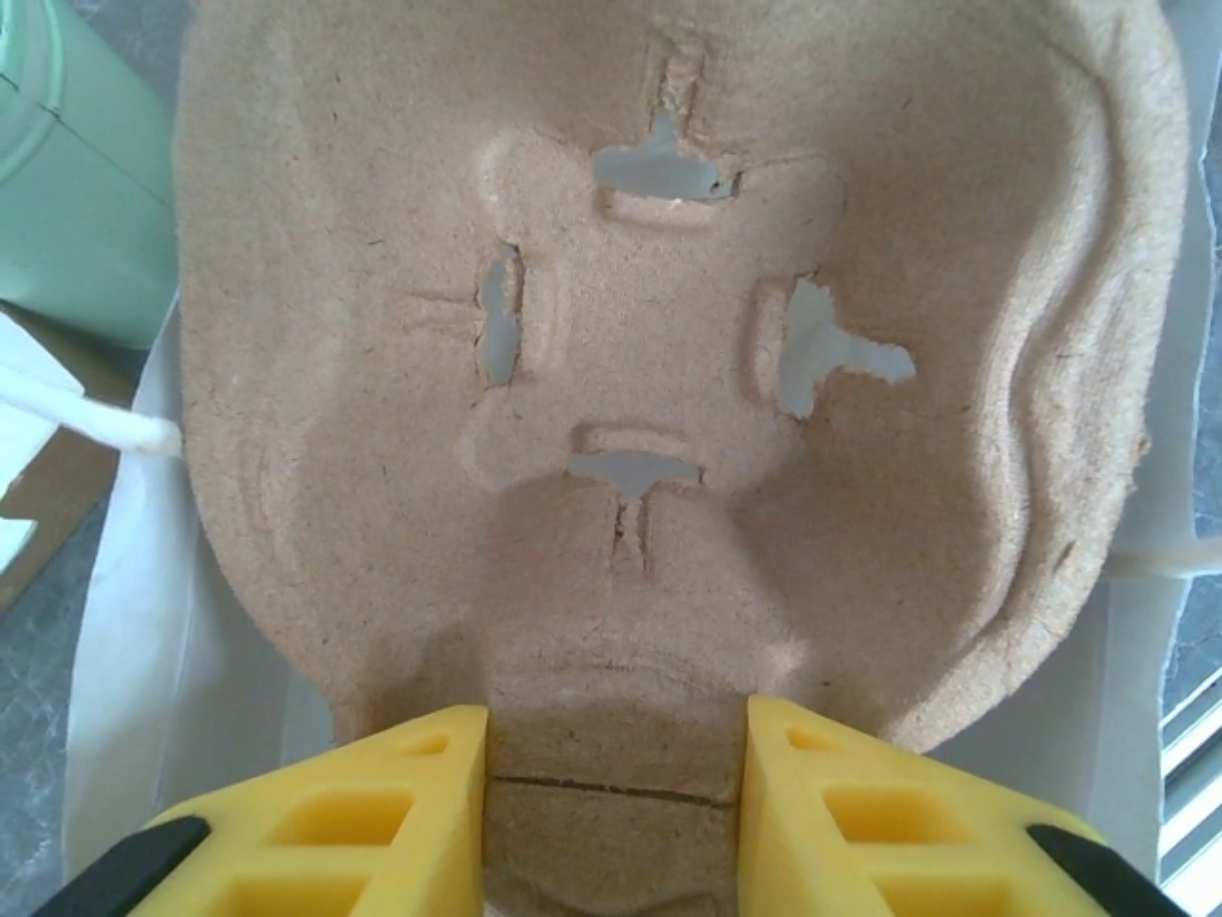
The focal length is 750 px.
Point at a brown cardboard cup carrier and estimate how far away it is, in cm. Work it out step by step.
Location: (957, 163)
Edge pixels: (189, 457), (1137, 457)
Size in the image = 1137 − 189 = 948 px
Real size ≈ 10.7 cm
Distance from the camera = focal length × real size ÷ size in the image = 750 × 10.7 ÷ 948 = 8.5 cm
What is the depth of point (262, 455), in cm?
8.9
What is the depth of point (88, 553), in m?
0.347
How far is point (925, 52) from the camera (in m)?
0.086
